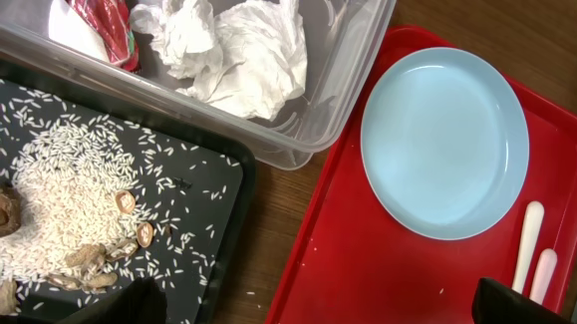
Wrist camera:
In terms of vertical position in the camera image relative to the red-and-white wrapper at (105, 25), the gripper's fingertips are further down.
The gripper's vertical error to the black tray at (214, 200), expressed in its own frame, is 2.5 in down.
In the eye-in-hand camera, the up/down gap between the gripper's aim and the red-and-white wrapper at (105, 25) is 2.8 in up.
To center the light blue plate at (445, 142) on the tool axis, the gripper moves 5.1 in to the right and 1.5 in down.
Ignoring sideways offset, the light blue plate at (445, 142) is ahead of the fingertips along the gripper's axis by 9.5 in.
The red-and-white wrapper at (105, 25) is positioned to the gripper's left.
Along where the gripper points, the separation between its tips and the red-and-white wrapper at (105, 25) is 7.9 in.
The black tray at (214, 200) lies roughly 7.9 in from the fingertips.
